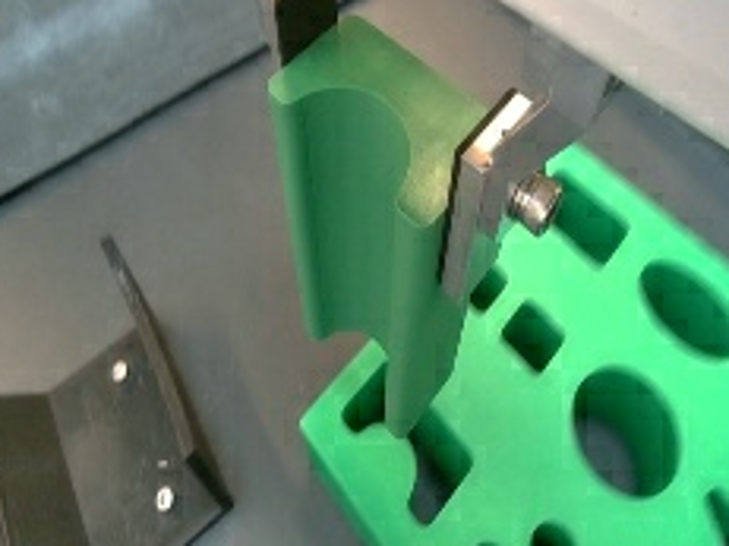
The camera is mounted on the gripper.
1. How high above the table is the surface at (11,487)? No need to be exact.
about 3 cm
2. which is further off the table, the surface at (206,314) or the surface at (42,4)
the surface at (42,4)
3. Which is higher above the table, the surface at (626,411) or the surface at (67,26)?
the surface at (67,26)
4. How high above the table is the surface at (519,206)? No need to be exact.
about 21 cm
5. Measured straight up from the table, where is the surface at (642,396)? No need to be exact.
about 4 cm
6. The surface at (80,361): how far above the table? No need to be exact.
about 0 cm
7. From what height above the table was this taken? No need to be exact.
about 30 cm
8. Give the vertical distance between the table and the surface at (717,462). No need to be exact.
about 5 cm
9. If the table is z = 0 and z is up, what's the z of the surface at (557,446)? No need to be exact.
about 5 cm
